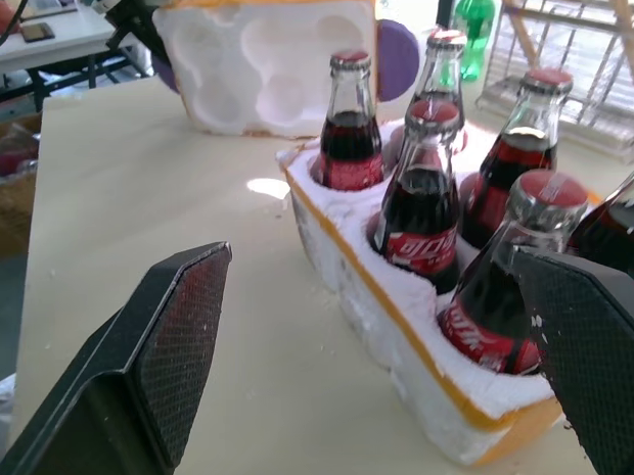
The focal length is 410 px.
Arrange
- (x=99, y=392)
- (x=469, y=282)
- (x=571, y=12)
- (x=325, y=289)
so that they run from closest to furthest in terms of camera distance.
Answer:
1. (x=99, y=392)
2. (x=469, y=282)
3. (x=325, y=289)
4. (x=571, y=12)

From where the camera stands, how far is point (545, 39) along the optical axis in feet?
1.626

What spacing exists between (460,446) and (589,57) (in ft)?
1.583

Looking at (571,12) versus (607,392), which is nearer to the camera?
(607,392)

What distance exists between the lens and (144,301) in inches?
2.68

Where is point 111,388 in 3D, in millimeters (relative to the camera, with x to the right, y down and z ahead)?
(-29, 21, 56)

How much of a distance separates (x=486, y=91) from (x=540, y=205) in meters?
0.524

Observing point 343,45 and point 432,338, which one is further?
point 343,45

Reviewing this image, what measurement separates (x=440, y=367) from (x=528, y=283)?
0.108 metres

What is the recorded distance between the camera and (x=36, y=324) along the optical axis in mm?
356

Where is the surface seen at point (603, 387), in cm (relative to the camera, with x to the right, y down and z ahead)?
(4.8, 2.5, 6.8)

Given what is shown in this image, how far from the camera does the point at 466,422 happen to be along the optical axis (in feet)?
0.598

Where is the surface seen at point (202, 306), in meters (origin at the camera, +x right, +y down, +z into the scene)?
(-0.023, 0.014, 0.081)

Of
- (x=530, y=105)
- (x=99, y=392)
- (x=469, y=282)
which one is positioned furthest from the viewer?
(x=530, y=105)

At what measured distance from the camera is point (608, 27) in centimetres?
44.5

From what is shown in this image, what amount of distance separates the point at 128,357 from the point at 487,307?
0.161 metres

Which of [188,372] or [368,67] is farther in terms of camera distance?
[368,67]

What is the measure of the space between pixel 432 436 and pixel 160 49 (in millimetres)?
535

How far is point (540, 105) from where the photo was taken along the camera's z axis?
234 millimetres

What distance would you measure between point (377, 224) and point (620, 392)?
0.683 ft

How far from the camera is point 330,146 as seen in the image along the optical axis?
29.5cm

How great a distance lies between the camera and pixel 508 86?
22.33 inches

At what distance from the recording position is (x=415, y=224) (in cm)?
23.0
